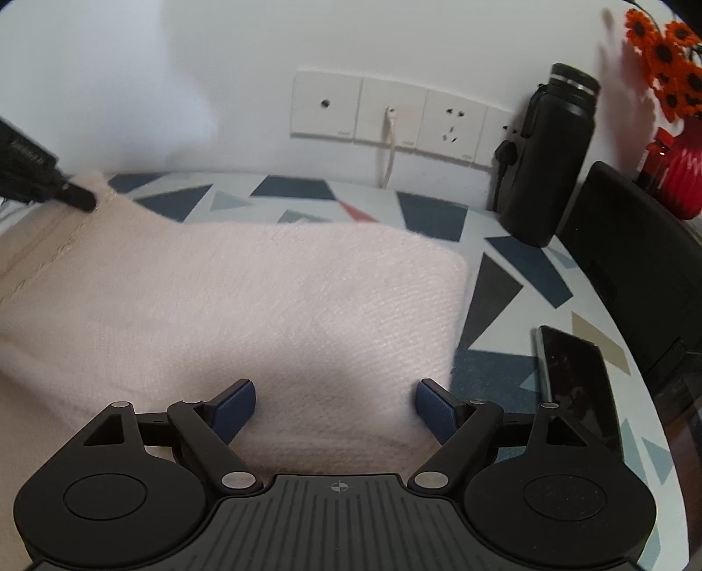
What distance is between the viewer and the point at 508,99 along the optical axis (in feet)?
1.10

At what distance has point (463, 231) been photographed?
373 millimetres

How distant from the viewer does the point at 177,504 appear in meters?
0.05

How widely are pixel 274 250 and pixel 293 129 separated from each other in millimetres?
259

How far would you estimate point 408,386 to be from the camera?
156 mm

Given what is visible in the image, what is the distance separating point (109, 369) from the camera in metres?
0.15

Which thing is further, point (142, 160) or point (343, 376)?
point (142, 160)

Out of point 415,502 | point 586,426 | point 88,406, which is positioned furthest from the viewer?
point 586,426

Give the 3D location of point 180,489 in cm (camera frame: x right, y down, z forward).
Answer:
(-2.9, 3.5, 5.1)

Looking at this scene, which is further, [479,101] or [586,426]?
[479,101]

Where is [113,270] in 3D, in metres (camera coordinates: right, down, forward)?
(-0.168, -0.028, 0.209)

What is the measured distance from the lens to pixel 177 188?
0.39 metres

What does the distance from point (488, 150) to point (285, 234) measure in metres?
0.34

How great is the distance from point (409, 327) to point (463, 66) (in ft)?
1.22

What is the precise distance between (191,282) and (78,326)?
0.09m

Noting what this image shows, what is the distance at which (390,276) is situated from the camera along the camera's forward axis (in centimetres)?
20.5

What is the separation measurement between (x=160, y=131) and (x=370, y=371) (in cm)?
47.2

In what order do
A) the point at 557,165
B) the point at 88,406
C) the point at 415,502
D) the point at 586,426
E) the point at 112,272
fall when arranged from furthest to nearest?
the point at 557,165 → the point at 112,272 → the point at 586,426 → the point at 88,406 → the point at 415,502

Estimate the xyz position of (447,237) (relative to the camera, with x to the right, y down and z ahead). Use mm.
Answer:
(129, -79, 354)

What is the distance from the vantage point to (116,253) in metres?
0.22

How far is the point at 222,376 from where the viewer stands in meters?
0.16

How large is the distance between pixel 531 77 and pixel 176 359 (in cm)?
51.6
